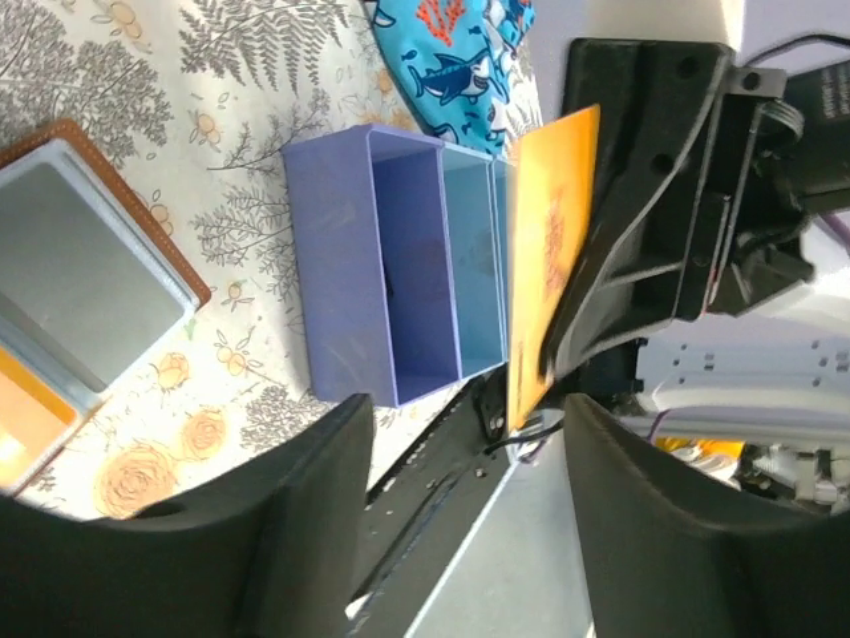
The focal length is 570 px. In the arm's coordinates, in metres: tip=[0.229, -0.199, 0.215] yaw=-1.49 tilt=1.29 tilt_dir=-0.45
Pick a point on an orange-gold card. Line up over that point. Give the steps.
Orange-gold card: pixel (555, 149)
Spot straight below the gripper: (80, 389)
Error right in the picture ≈ 0.007 m
Error up in the picture ≈ 0.066 m
Picture right, in the arm's axes = (cos(yaw), sin(yaw)) = (cos(-1.49), sin(-1.49)) = (0.081, -0.997)
Picture up, in the arm's axes = (-sin(yaw), cos(yaw)) = (0.997, 0.081)
Move = error right × picture right + error up × picture up = 0.007 × (0.081, -0.997) + 0.066 × (0.997, 0.081) = (0.066, -0.002) m
Target = tip + move = (0.229, -0.199) + (0.066, -0.002) = (0.295, -0.201) m
Length of the move = √(0.066² + (-0.002)²) = 0.066 m
Lined up before the move (within 0.02 m)? 0.066 ≥ 0.02, so no
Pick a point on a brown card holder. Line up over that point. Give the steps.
Brown card holder: pixel (63, 129)
Spot straight below the gripper: (80, 389)
Error right in the picture ≈ -0.013 m
Error up in the picture ≈ 0.111 m
Picture right, in the arm's axes = (cos(yaw), sin(yaw)) = (cos(-1.49), sin(-1.49)) = (0.081, -0.997)
Picture up, in the arm's axes = (-sin(yaw), cos(yaw)) = (0.997, 0.081)
Move = error right × picture right + error up × picture up = -0.013 × (0.081, -0.997) + 0.111 × (0.997, 0.081) = (0.110, 0.022) m
Target = tip + move = (0.229, -0.199) + (0.110, 0.022) = (0.339, -0.177) m
Length of the move = √(0.110² + 0.022²) = 0.112 m
Lined up before the move (within 0.02 m)? 0.112 ≥ 0.02, so no
